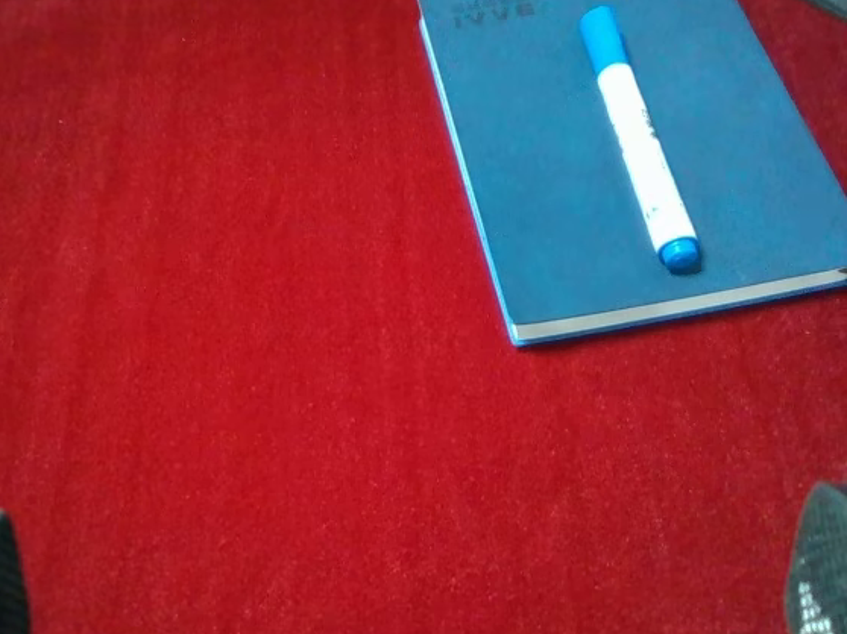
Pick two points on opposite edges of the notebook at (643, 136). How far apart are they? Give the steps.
Physical size: about 15.3 cm
Endpoints: (462, 172), (794, 107)
Apparent size = sqrt((794 - 462)^2 + (172 - 107)^2) = 338 px
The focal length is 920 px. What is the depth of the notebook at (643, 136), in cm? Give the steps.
Depth = focal length * physical size / apparent size = 920 * 15.3 / 338 = 41.6 cm
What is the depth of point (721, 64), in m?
0.435
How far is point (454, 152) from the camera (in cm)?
44.0
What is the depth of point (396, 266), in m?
0.410
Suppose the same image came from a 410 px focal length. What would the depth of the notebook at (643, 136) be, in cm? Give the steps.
Depth = focal length * physical size / apparent size = 410 * 15.3 / 338 = 18.6 cm
